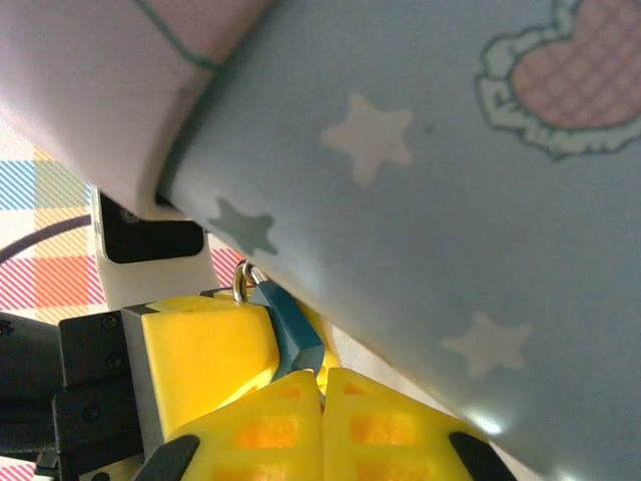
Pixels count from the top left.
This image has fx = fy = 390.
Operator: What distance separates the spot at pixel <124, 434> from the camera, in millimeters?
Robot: ~140 mm
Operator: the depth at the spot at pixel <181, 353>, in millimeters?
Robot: ~101 mm
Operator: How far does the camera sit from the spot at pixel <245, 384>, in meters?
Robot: ~0.097 m
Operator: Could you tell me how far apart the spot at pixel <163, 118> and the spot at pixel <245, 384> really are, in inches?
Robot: ~2.7 in
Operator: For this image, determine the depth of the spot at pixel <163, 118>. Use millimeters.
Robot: ~52 mm
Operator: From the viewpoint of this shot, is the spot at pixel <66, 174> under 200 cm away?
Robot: yes
